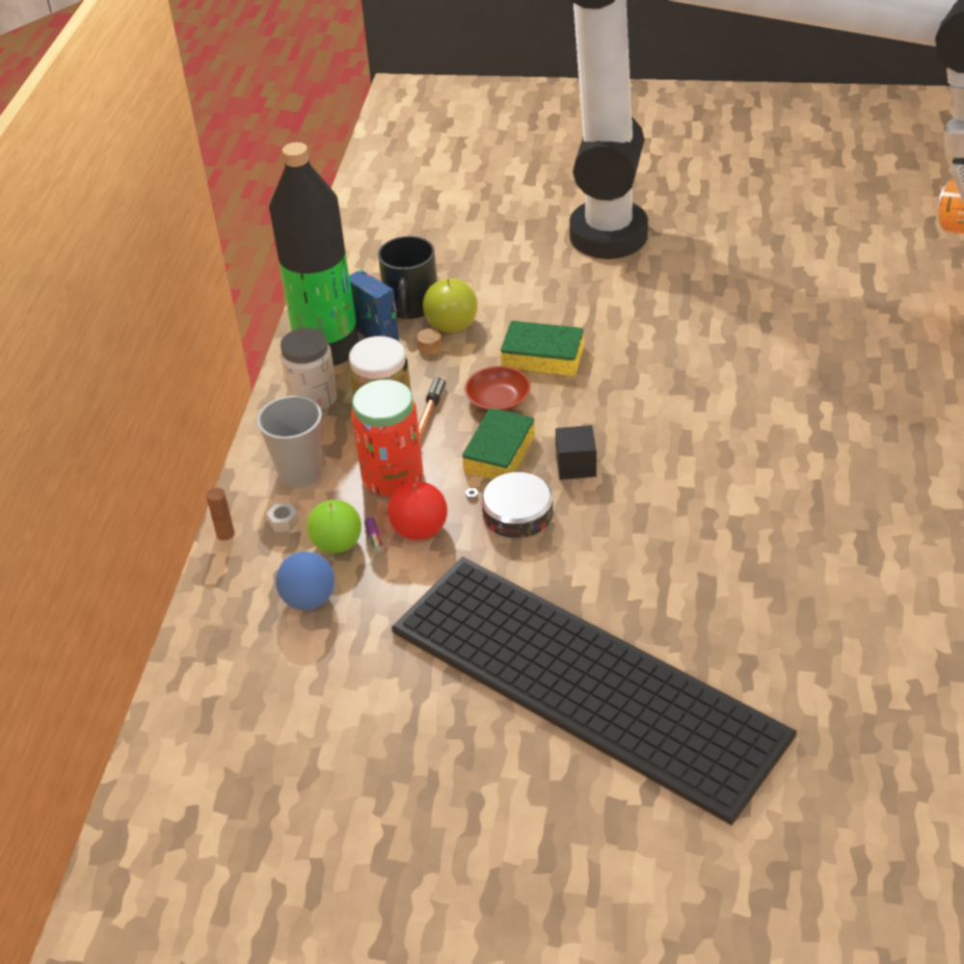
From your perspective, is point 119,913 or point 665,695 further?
point 665,695

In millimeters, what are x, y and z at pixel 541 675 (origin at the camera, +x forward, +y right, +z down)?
(1569, 63, 207)

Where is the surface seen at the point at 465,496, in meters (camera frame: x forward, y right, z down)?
(1.791, -0.021, 0.018)

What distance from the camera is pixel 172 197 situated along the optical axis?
2.618 m

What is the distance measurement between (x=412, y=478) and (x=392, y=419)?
0.335 ft

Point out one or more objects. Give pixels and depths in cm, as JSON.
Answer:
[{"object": "jar", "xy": [387, 436], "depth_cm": 172.3}, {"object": "bottle", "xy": [312, 254], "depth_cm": 185.8}]

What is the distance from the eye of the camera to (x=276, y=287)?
11.354 feet

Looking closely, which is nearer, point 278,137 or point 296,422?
point 296,422

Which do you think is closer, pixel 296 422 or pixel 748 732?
pixel 748 732

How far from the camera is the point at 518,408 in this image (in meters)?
1.904

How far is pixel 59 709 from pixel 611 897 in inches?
46.27

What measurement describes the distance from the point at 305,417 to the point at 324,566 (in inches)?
9.73

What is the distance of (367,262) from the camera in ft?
7.071

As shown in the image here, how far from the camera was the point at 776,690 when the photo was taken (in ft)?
5.100

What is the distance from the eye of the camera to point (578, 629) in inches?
63.27

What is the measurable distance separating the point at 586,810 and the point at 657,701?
145 mm

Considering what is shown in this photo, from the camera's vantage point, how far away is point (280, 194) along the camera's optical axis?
1826 millimetres

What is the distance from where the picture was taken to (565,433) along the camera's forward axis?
1.795 m
